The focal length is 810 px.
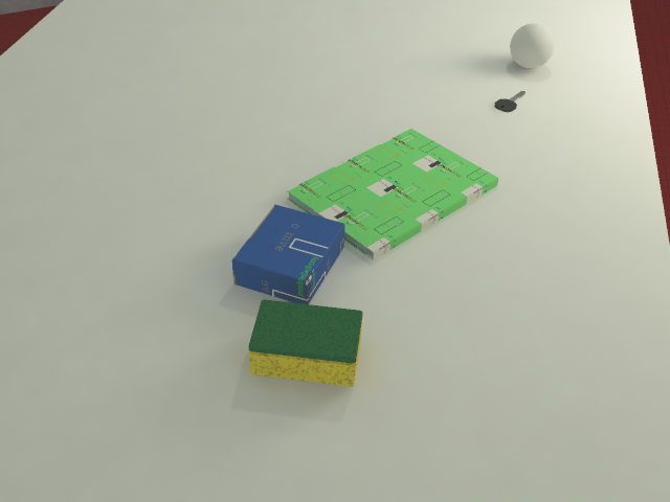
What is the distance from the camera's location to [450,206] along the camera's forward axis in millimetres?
823

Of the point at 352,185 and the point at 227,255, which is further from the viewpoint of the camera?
the point at 352,185

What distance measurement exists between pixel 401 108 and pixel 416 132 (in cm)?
7.2

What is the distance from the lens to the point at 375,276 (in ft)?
2.471

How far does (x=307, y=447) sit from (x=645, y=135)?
591 mm

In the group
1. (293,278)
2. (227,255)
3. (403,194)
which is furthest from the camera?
(403,194)

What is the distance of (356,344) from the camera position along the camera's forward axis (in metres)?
0.640

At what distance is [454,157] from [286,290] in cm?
28.1

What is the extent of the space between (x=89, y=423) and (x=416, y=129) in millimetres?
515

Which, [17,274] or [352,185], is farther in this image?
[352,185]

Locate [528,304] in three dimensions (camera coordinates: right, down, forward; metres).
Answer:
(0.174, 0.048, 0.731)

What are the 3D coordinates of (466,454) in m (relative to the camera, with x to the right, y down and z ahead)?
(0.098, 0.152, 0.606)

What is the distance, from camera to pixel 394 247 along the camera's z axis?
78.5cm

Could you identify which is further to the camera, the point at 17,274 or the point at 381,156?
the point at 381,156

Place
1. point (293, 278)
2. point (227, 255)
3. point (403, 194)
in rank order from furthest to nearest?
1. point (403, 194)
2. point (227, 255)
3. point (293, 278)

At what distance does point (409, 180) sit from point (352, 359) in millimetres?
282

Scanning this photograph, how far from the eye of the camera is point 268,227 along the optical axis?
754mm

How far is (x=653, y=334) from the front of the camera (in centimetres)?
70.7

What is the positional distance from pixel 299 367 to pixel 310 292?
9.3 cm

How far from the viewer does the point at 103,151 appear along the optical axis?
89.6 cm

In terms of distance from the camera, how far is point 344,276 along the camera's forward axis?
2.467 ft

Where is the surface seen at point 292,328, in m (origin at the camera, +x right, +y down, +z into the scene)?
(-0.034, 0.063, 0.651)

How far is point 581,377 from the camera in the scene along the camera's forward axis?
0.668 metres
